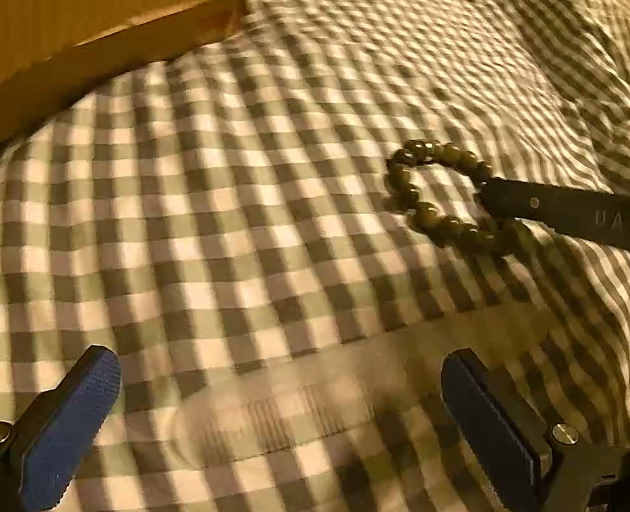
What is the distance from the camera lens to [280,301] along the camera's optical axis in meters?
0.133

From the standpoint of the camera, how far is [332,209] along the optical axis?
0.162 meters

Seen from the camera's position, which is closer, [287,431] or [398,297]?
[287,431]

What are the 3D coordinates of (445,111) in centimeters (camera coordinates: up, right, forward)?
(9.0, 8.4, 22.7)

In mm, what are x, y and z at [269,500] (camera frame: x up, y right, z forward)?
(-70, -12, 96)

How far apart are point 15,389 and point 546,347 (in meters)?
0.206

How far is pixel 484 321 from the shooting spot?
15.1cm

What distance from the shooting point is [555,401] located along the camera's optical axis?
0.140 metres

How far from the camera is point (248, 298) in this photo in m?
0.130

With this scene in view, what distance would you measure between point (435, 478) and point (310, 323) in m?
0.070

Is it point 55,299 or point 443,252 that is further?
point 443,252

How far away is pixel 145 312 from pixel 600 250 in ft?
0.811

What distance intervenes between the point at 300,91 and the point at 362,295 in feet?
0.392

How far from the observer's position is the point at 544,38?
347 millimetres

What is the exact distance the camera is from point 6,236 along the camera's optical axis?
109mm

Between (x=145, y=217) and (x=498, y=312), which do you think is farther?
(x=498, y=312)

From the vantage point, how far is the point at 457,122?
0.731ft

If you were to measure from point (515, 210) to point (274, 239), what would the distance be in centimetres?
11.6

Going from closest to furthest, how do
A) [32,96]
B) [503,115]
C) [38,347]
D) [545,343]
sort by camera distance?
[38,347]
[32,96]
[545,343]
[503,115]

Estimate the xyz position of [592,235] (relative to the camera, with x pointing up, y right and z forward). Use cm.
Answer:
(0.7, 11.0, 12.6)

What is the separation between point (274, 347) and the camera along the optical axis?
0.124 m

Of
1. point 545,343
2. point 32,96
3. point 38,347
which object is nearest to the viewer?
point 38,347

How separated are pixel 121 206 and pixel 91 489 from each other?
100 millimetres
